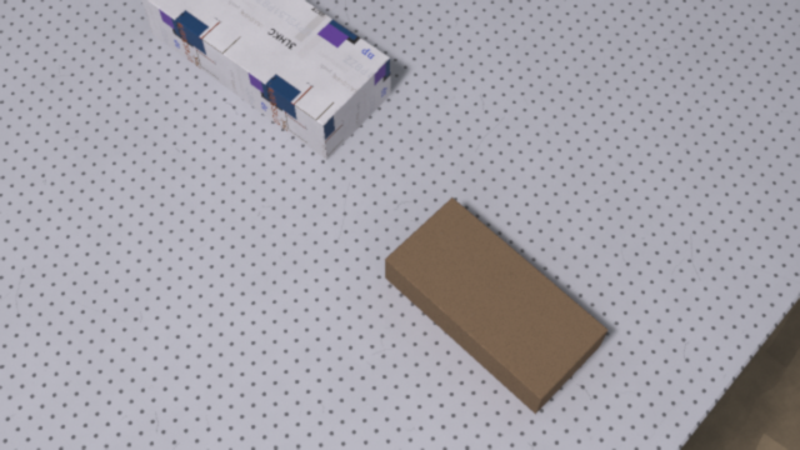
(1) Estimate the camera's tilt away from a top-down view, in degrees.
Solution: 27
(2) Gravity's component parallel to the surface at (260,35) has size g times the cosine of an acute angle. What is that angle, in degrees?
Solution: 90
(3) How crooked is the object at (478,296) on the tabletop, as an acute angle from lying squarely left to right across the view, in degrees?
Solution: 44
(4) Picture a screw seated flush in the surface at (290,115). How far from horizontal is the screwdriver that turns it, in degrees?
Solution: 0
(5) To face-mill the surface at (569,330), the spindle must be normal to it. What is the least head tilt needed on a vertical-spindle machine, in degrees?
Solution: 0
